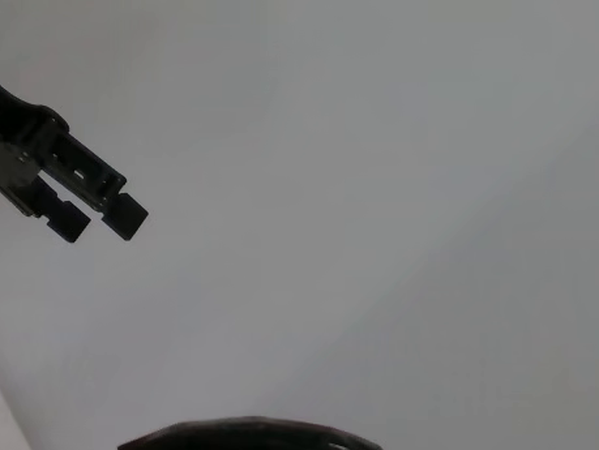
In three-dimensional space, how far apart are the point at [153, 329] and the point at [315, 214]?
=> Approx. 153mm
Distance of the point at [153, 329] from the lens?
=> Approx. 602mm
Estimate the real-world distance between the point at [218, 278] and the point at [17, 390].
=> Approx. 199mm
What's the camera's distance to the point at [467, 334]?
=> Approx. 482mm
At what distance from the camera does the point at [315, 214] appear?
=> Approx. 580mm
Which has the larger distance to the camera, the point at [17, 390] or the point at [18, 131]?
=> The point at [17, 390]
